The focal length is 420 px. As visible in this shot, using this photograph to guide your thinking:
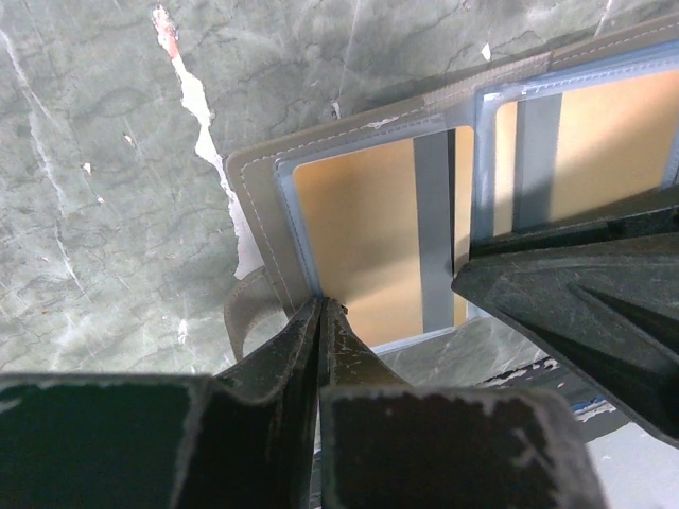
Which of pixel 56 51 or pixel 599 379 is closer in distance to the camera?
pixel 56 51

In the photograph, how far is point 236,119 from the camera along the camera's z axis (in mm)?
111

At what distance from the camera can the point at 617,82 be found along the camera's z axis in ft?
0.391

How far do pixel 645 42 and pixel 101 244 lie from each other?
172 mm

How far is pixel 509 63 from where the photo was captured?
0.408 feet

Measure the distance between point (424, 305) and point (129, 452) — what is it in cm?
13.6

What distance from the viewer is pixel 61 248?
11.7 centimetres

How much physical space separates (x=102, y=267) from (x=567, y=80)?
0.147m

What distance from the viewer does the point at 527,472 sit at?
0.100 feet

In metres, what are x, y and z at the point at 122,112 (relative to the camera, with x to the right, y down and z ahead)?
(-0.054, -0.036, 0.103)

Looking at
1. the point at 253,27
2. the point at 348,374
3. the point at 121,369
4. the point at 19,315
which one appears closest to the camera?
the point at 348,374

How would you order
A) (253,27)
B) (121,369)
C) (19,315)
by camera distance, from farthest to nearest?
(121,369), (19,315), (253,27)

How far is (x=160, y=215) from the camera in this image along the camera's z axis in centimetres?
12.0

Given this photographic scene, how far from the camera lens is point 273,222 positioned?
128mm

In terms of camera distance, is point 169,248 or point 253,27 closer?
point 253,27

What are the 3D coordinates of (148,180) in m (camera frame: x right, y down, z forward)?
(-0.052, -0.021, 0.114)

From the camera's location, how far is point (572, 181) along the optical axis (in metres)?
0.136

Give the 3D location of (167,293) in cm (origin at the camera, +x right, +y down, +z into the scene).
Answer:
(-5.6, 1.2, 13.5)

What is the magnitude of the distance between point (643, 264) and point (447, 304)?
6.6cm

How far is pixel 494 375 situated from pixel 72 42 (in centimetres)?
22.0

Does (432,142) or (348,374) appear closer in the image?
(348,374)

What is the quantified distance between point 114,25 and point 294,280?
0.085m

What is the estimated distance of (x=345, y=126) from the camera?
0.386ft
